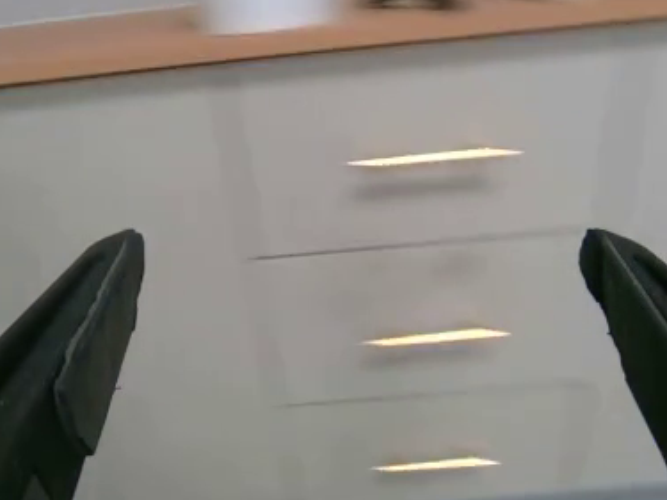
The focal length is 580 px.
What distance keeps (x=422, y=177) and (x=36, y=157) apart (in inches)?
15.69

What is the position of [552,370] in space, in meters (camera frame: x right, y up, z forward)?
(0.277, -0.154, 0.743)

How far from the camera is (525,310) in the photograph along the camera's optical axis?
697mm

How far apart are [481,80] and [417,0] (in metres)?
0.127

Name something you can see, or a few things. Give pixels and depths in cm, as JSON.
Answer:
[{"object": "drawers", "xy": [468, 276], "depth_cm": 67.3}]

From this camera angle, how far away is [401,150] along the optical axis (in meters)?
0.600

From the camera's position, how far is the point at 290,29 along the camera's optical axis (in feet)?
1.768

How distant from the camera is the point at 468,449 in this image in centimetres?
80.9

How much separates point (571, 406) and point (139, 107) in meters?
0.646

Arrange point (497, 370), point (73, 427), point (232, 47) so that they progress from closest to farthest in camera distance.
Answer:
point (73, 427)
point (232, 47)
point (497, 370)

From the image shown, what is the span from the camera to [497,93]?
573 mm

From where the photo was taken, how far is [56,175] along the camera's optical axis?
60.3 cm

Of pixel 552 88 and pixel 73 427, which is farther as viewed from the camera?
pixel 552 88

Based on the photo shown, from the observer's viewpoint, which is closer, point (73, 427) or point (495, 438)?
point (73, 427)

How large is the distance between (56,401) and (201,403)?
28.08 inches

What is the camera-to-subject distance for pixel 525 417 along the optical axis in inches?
30.73

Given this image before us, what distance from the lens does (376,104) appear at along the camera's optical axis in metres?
0.575

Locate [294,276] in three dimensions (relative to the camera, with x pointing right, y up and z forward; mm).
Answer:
(-45, -30, 668)
